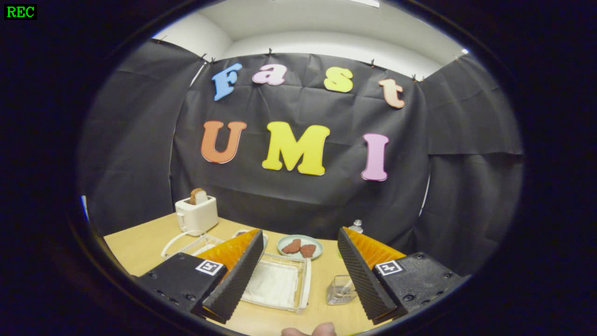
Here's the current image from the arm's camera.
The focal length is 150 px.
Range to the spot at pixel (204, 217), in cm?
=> 55.0 cm
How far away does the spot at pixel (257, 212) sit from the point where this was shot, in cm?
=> 83.2 cm
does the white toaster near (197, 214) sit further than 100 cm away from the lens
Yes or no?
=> no
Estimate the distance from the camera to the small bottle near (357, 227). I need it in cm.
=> 52.7 cm
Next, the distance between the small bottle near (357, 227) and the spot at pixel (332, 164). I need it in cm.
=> 41.7 cm
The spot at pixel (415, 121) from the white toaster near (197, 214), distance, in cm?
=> 137.0 cm
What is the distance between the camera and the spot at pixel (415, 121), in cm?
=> 74.1 cm
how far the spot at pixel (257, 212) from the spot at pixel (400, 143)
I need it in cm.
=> 99.9 cm
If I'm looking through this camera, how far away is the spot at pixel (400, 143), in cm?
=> 77.3 cm
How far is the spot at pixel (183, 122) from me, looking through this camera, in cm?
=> 75.9 cm
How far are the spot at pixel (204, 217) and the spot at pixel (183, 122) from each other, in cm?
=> 78.5 cm
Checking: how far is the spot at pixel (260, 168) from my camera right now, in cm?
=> 82.8 cm
